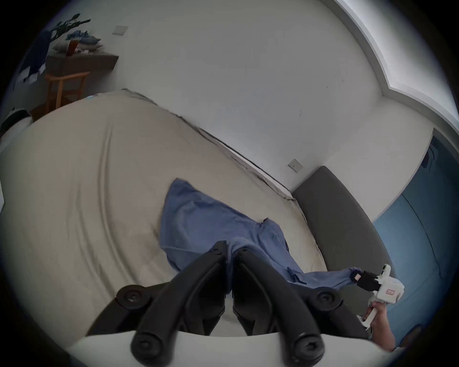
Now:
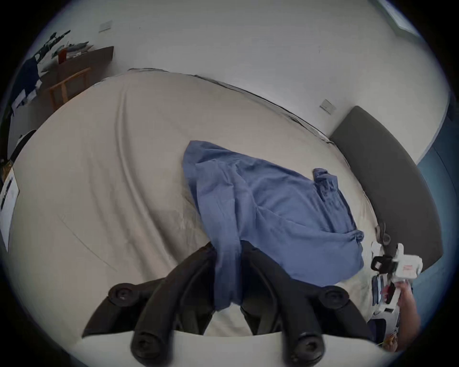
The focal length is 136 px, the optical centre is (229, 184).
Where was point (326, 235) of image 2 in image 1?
hidden
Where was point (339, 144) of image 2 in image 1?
[300, 199]
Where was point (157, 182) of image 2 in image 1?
[133, 248]
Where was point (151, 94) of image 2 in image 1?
[135, 137]
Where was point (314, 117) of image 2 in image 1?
[281, 174]
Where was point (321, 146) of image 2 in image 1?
[281, 205]
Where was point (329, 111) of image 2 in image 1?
[296, 169]
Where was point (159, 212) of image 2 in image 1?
[136, 274]
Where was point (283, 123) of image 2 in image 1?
[248, 184]
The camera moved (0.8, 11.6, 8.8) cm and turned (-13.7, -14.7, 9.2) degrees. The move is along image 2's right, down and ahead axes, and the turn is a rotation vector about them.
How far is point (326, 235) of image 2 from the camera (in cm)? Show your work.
Same point in image 1: hidden, so can't triangulate
Estimated depth ≈ 28.5 cm
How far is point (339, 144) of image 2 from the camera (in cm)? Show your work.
Same point in image 1: (300, 199)
Lens distortion: too large to triangulate
Estimated depth ≈ 101.1 cm
